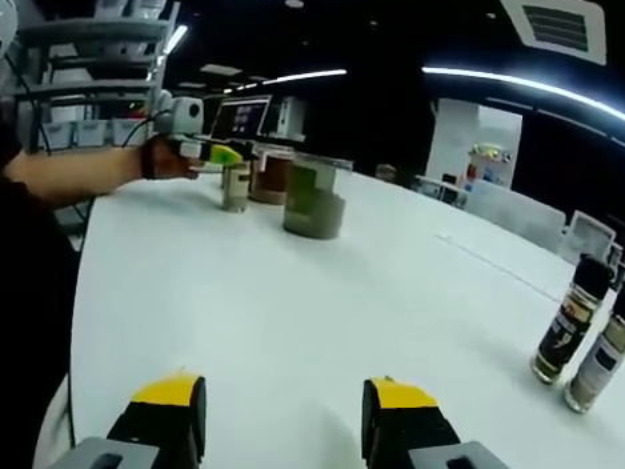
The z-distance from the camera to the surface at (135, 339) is 14.2 cm.
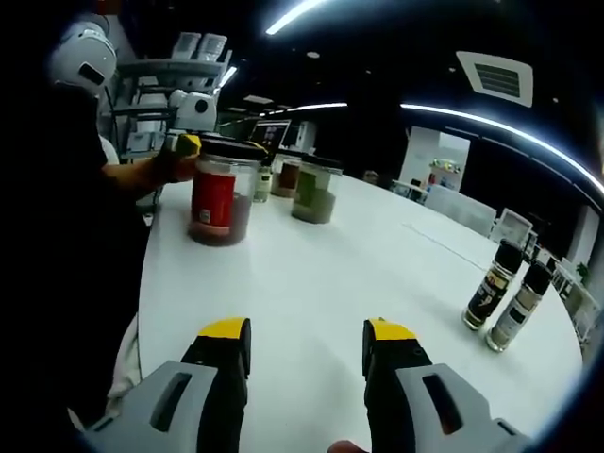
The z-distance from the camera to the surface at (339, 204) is 55.8 cm.
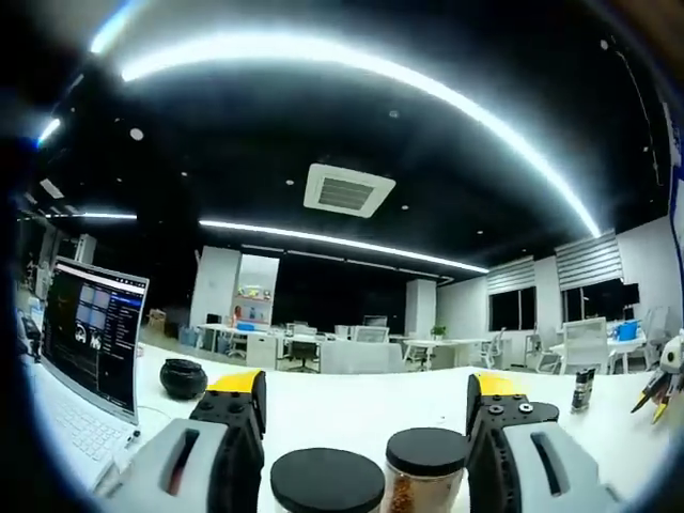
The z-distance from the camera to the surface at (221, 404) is 6.7 cm.
